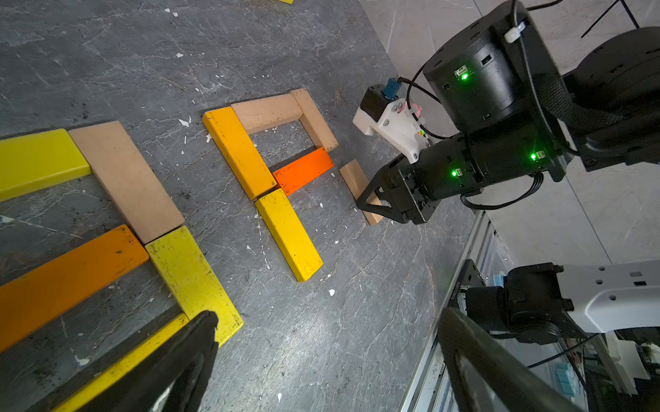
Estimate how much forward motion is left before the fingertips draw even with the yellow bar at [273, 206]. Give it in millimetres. 143
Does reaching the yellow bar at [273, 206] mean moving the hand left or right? left
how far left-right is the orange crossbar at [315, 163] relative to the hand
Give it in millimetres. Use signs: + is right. -17
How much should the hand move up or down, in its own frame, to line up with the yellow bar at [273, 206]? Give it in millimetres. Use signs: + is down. 26
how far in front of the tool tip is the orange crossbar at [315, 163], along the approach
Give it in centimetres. 21.3
